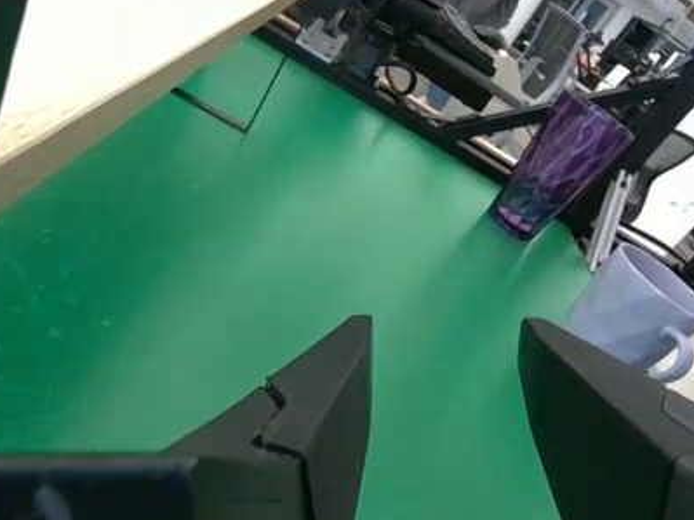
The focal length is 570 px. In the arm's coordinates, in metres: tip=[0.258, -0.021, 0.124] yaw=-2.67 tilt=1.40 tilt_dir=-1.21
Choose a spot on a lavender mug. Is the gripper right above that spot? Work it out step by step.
Lavender mug: pixel (640, 310)
Spot straight below the gripper: below the image
Offset right in the image: about 0.263 m
Offset up in the image: about 0.267 m
Image right, in the arm's axes = (cos(yaw), sin(yaw)) = (cos(-2.67), sin(-2.67)) = (-0.891, -0.454)
Image up, in the arm's axes = (-sin(yaw), cos(yaw)) = (0.454, -0.891)
Move = offset right * image right + offset up * image up = 0.263 * (-0.891, -0.454) + 0.267 * (0.454, -0.891) = (-0.113, -0.357) m
New position = tip + move = (0.258, -0.021) + (-0.113, -0.357) = (0.145, -0.378) m
Length of the move = sqrt((-0.113)^2 + (-0.357)^2) = 0.374 m
Lined up (within 0.02 m)? 0.374 >= 0.02, so no
